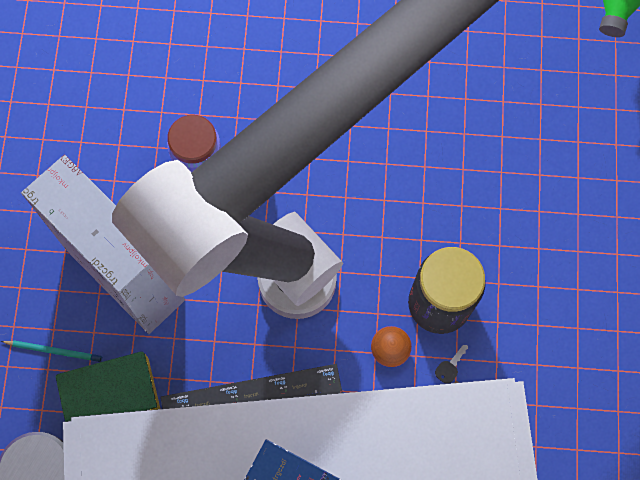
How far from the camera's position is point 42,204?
3.599ft

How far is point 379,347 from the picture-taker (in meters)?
1.232

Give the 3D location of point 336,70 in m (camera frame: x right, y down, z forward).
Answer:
(0.013, -0.136, 0.856)

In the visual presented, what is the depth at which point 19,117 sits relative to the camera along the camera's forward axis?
4.439 feet

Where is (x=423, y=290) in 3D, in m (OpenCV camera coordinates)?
(0.113, 0.055, 1.169)

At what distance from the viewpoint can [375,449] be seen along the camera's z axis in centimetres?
90.1

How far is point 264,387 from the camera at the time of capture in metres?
1.172

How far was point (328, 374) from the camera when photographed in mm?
1177

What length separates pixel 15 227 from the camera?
1312 mm

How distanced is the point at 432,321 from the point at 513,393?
31.3cm

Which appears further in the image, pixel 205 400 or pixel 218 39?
pixel 218 39

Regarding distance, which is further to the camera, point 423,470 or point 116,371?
point 116,371

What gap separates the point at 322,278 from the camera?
3.862 feet

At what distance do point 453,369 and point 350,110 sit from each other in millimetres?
502

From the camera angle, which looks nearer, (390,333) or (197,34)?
(390,333)

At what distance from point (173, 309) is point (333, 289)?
194 mm

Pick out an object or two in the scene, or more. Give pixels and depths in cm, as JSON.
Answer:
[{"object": "ball", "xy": [391, 346], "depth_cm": 122.7}, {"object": "sponge", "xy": [108, 387], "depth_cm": 121.9}]

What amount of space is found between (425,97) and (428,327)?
0.306m
